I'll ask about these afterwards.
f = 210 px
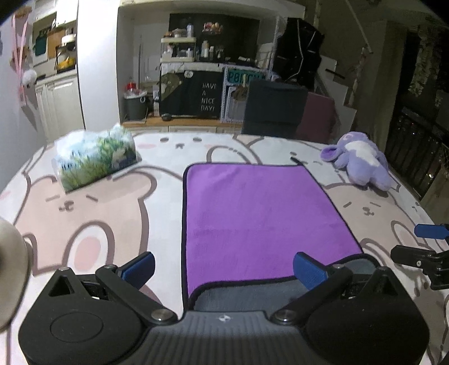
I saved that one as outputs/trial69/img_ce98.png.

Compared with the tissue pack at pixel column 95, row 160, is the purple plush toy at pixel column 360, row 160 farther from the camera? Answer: yes
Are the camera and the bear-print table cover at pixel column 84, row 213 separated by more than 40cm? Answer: no
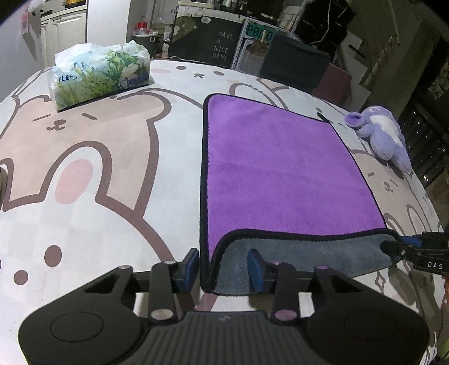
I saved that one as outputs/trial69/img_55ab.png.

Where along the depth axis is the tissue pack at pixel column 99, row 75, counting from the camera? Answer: 23.4cm
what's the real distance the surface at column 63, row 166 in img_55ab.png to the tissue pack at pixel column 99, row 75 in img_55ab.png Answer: 16.2cm
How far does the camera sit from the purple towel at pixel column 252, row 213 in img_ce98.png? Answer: 34.2cm
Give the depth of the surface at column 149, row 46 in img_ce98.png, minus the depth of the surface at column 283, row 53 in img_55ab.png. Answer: 82.4cm
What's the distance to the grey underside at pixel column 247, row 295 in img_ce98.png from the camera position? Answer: 22.2cm
